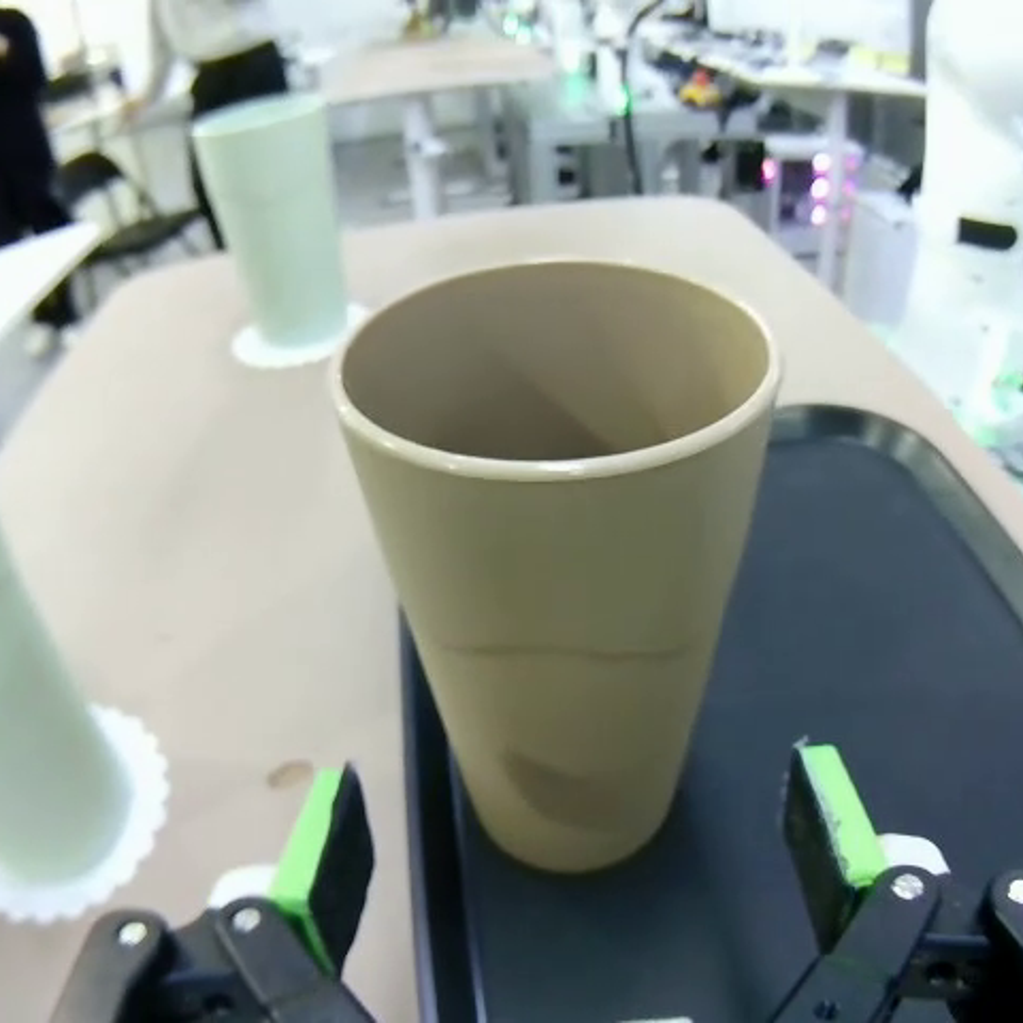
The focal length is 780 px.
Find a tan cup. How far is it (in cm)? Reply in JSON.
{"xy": [561, 555], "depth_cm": 12.3}
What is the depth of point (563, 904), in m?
0.214
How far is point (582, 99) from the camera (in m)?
1.916
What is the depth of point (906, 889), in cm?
8.8
